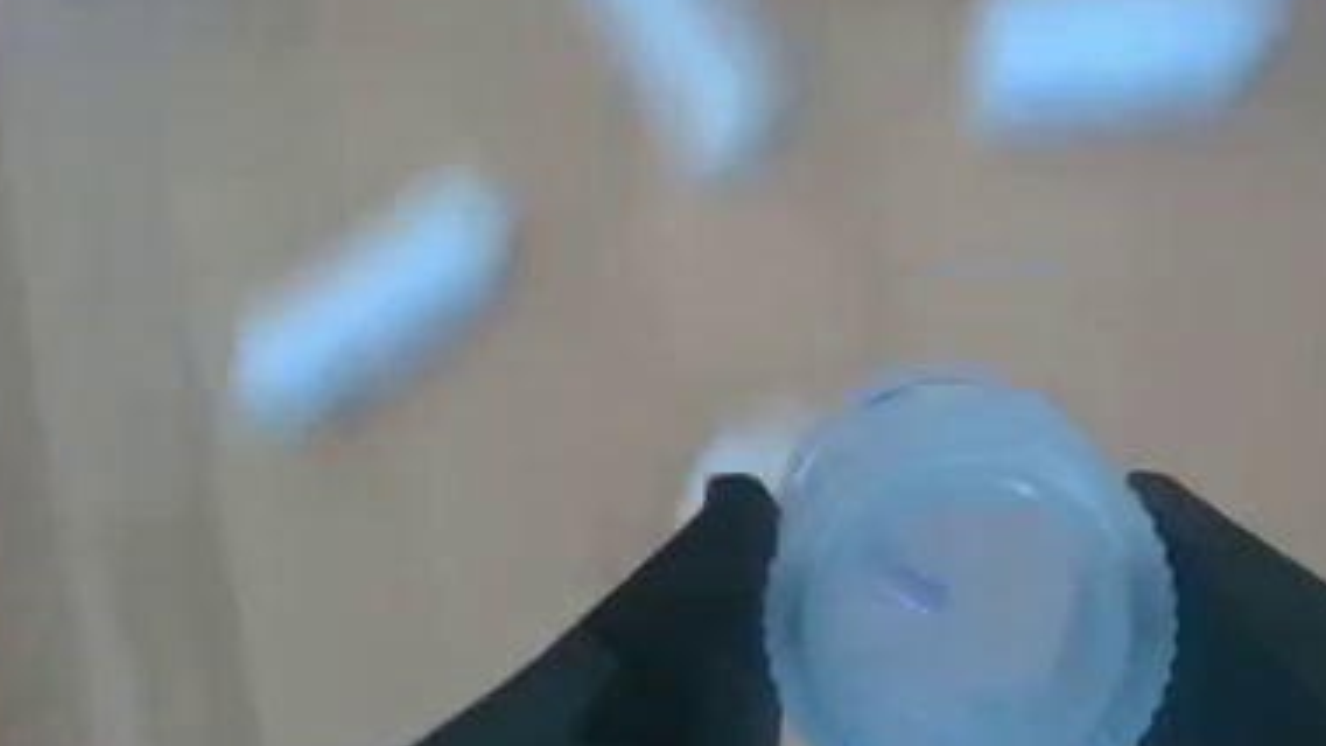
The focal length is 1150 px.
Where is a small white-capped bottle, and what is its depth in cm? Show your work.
Position in the image: (970, 590)
Opposite edges: (771, 580), (1178, 630)
Size in the image = sqrt((1178 - 771)^2 + (630 - 580)^2) = 410 px
Physical size ≈ 3.0 cm
Distance = focal length * physical size / size in the image = 1150 * 3.0 / 410 = 8.4 cm
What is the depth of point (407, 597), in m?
0.319
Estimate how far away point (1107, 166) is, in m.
0.321
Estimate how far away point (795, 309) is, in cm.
32.2
